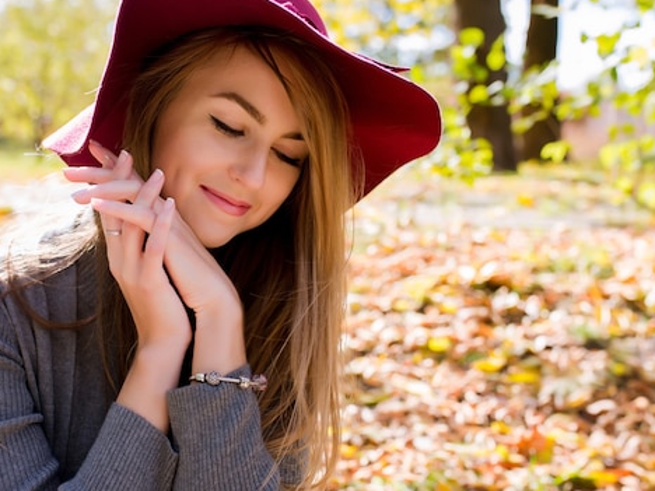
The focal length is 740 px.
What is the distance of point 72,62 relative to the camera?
16.7 metres

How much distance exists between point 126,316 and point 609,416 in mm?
2229

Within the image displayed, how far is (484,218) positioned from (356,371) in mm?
2732

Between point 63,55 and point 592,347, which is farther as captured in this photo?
point 63,55

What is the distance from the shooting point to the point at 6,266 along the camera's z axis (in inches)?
61.6

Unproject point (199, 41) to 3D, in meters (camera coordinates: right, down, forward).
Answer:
(-0.29, -0.47, 1.68)

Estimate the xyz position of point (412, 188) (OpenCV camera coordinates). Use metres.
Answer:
(0.83, -0.57, 7.39)

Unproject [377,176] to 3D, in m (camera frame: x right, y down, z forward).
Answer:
(0.14, -0.20, 2.15)

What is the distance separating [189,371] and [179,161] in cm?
52

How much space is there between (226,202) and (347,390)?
1136 millimetres

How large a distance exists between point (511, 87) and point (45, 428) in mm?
2586

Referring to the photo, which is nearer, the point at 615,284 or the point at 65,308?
the point at 65,308

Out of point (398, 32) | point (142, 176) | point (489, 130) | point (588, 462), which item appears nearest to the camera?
point (142, 176)

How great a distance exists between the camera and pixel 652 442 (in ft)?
9.80

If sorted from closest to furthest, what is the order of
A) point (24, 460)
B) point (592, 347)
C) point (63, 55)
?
point (24, 460) → point (592, 347) → point (63, 55)

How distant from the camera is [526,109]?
7406mm

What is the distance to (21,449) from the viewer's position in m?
1.44

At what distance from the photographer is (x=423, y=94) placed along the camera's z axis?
5.76 ft

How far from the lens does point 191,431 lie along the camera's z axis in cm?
150

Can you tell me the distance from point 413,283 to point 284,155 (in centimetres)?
249

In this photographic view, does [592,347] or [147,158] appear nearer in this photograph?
[147,158]

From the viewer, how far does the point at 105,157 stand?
1.68 meters

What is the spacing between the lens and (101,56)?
1700cm
